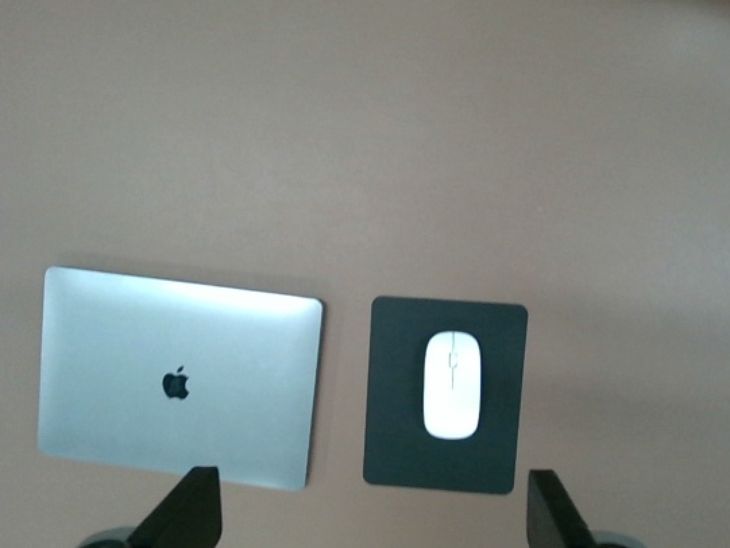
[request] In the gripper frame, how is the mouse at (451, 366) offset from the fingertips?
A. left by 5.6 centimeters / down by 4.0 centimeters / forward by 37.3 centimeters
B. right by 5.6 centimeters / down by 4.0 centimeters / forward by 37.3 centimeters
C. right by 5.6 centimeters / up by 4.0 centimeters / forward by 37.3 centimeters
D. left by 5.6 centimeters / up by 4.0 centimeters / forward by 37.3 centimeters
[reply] B
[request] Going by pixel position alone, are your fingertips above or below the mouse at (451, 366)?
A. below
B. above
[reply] A
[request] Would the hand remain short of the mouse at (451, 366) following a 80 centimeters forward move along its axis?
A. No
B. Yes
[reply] A
